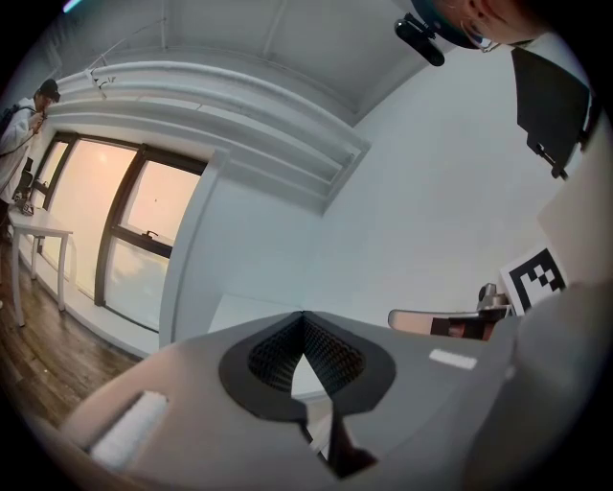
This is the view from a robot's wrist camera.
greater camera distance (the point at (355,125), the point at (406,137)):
point at (355,125)
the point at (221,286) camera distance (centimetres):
94
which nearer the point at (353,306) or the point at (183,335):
point at (353,306)
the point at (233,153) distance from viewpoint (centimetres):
100
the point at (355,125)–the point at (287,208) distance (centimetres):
117
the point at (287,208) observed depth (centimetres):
117
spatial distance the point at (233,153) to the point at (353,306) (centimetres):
138
